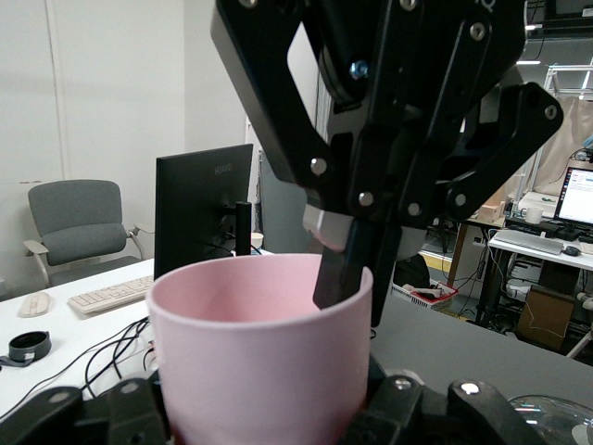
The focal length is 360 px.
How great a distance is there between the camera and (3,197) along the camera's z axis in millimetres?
1819

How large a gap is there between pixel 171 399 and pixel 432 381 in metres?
0.857

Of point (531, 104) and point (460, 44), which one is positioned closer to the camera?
point (460, 44)

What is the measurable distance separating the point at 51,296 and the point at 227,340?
1.206 metres

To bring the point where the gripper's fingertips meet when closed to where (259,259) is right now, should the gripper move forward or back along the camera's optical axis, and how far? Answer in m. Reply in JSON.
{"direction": "back", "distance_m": 0.021}

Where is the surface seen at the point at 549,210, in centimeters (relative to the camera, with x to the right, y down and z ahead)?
(169.9, -10.5, 241.5)

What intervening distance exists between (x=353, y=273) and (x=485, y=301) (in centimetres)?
287.4

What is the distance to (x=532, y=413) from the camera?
0.538 metres

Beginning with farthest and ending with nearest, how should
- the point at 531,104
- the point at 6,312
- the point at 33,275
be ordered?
the point at 33,275
the point at 6,312
the point at 531,104

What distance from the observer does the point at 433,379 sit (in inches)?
32.39

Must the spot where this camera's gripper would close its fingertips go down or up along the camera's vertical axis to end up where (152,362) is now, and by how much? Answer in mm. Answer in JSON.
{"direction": "down", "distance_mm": 245}

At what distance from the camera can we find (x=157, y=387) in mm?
119

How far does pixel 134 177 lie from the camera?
2.353 m

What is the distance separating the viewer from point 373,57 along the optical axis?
113mm

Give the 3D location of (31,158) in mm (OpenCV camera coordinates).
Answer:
(-1418, -357, 1885)

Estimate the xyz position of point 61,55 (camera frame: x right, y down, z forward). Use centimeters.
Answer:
(-125.7, -90.5, 188.0)

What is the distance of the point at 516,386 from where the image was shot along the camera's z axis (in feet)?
2.708

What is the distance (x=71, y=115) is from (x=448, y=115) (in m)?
2.351

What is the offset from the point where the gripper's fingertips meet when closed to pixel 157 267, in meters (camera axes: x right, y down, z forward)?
(-0.277, 0.021, 0.561)

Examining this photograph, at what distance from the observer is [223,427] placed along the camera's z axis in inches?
3.49

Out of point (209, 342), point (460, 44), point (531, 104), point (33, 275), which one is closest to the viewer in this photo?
point (209, 342)

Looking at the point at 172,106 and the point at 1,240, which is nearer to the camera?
the point at 1,240

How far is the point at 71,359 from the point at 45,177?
1.567 meters

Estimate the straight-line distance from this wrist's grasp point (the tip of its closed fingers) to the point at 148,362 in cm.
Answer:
76.1

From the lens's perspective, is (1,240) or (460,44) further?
(1,240)

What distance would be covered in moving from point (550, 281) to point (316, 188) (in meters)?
3.140

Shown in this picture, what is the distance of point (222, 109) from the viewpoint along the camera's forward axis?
7.605ft
